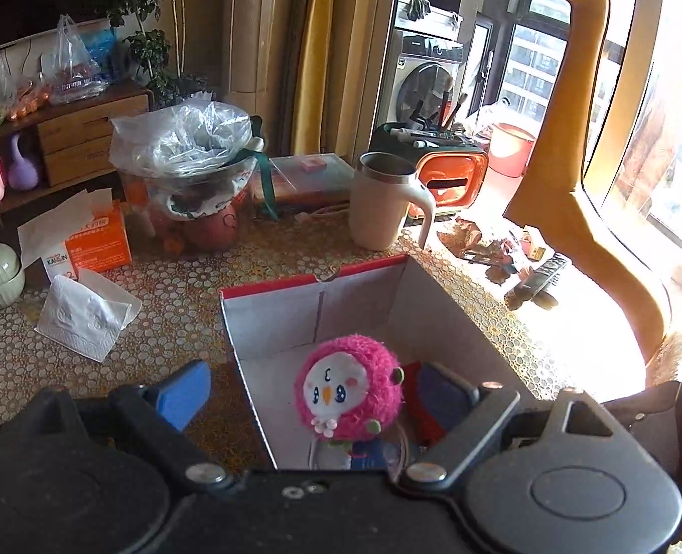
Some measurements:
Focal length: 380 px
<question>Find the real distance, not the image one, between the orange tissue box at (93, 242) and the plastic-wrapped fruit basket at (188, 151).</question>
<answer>17.9 cm</answer>
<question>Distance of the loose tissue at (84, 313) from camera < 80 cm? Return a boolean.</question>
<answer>true</answer>
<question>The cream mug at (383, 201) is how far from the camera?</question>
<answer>50.7 cm</answer>
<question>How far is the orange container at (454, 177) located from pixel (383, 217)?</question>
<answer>19.3 cm</answer>
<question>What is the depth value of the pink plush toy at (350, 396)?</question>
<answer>27.3 cm</answer>
